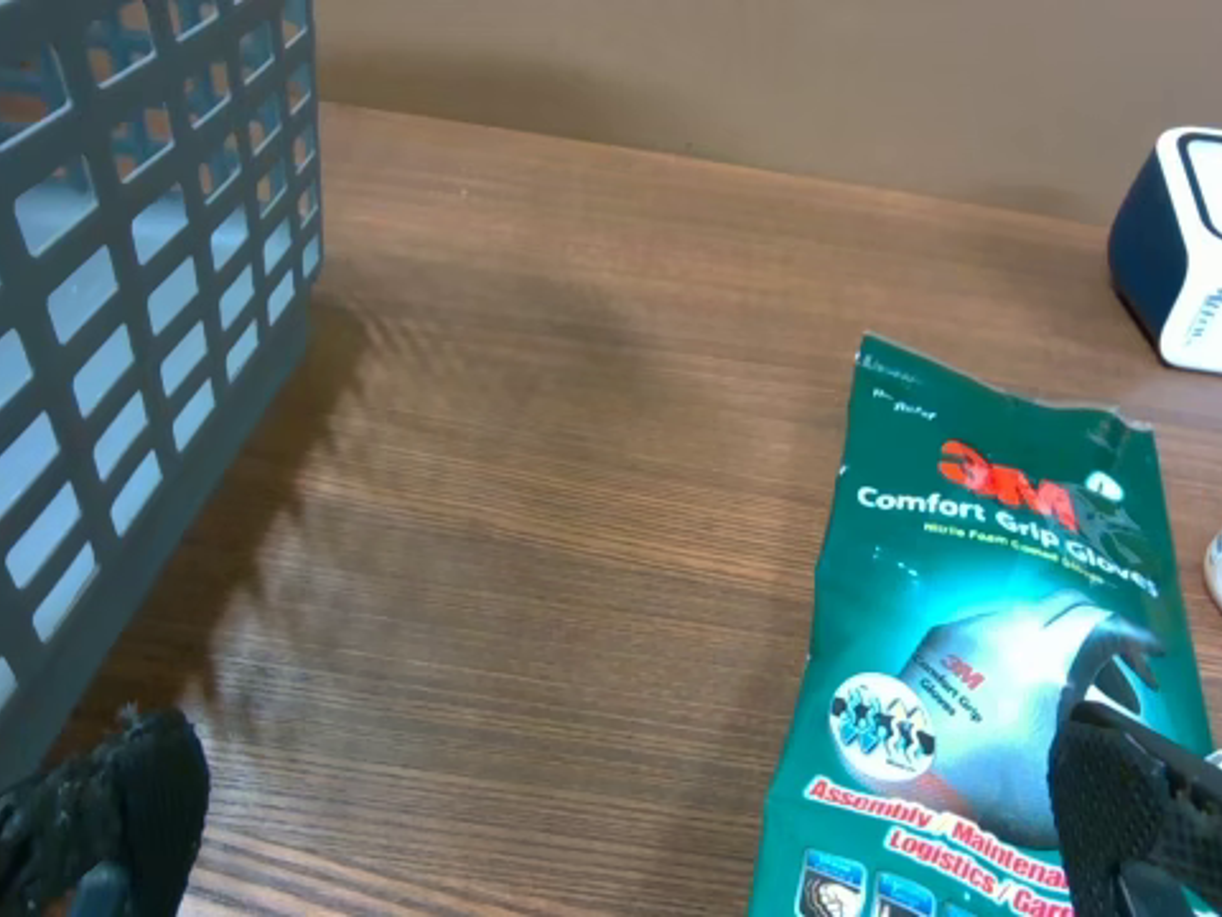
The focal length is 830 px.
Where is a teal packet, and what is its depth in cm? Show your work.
Location: (996, 594)
Edge pixels: (813, 625), (1202, 705)
Size in pixels = sqrt((1202 - 813)^2 + (705 - 625)^2) = 397 px
Physical size: about 13.2 cm
Depth = focal length * physical size / size in pixels = 830 * 13.2 / 397 = 27.6 cm
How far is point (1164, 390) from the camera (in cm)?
42.3
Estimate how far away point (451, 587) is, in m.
0.292
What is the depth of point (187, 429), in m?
0.267
